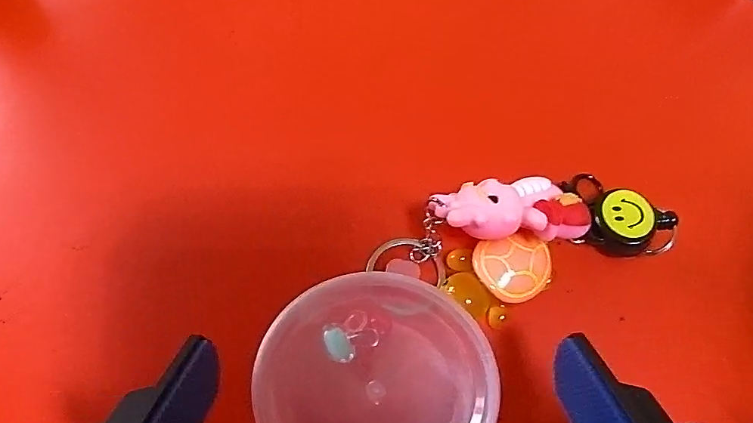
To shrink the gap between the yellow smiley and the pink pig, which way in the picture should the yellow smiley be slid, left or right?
left
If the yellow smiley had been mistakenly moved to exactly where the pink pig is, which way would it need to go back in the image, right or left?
right
